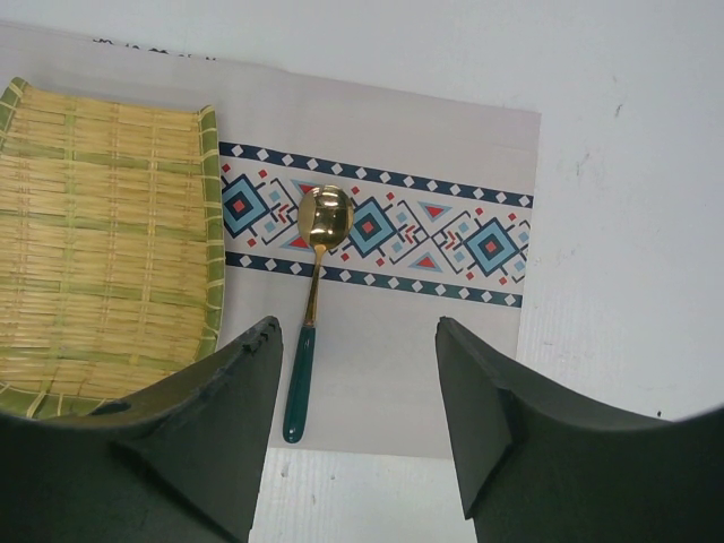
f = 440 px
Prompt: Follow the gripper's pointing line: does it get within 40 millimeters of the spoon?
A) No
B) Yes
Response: A) No

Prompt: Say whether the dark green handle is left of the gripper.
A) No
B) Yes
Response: B) Yes

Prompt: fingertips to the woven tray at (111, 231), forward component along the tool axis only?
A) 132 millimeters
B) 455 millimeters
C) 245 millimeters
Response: A) 132 millimeters

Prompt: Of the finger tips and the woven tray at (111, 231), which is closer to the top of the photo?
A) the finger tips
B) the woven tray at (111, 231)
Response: B) the woven tray at (111, 231)

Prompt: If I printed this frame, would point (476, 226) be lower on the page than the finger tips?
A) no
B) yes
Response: A) no

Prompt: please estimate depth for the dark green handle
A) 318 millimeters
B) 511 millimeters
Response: A) 318 millimeters

